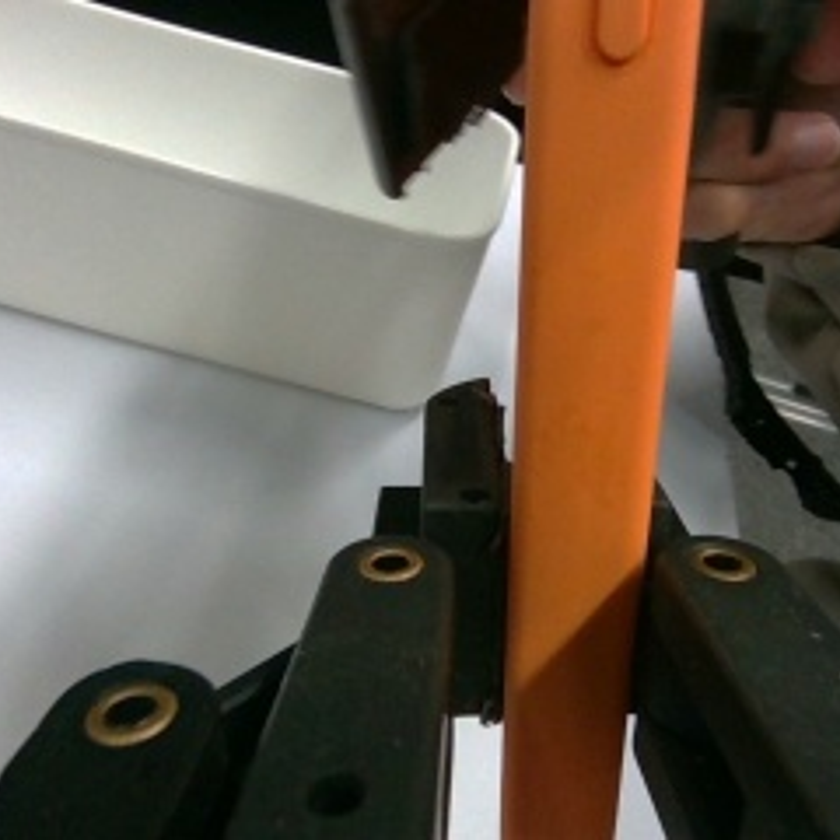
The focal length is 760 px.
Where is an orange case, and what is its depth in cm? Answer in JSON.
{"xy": [614, 47], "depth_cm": 6.0}
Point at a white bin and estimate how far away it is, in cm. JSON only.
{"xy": [89, 166], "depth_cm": 25.1}
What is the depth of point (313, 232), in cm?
25.5
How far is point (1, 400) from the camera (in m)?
0.286
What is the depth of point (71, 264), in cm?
28.6
